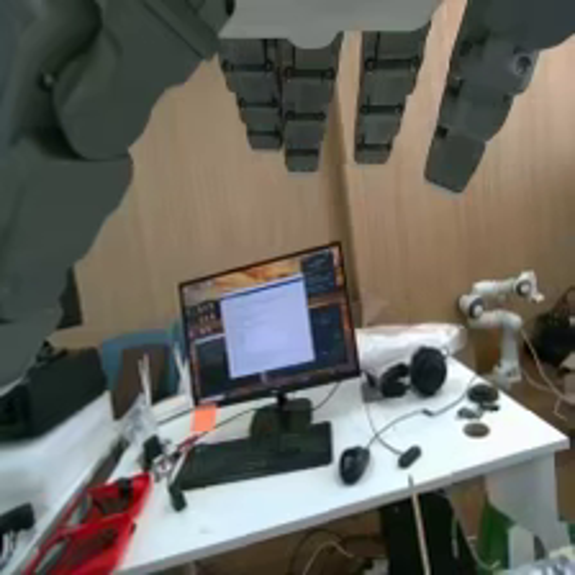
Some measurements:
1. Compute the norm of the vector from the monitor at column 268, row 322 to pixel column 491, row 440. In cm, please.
64.1 centimeters.
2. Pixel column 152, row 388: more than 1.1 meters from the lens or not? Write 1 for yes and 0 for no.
1
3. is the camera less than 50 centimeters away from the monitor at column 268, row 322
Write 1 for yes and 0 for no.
0
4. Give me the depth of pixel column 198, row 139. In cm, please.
265.4 centimeters.
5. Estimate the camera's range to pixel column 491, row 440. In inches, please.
32.3 inches.
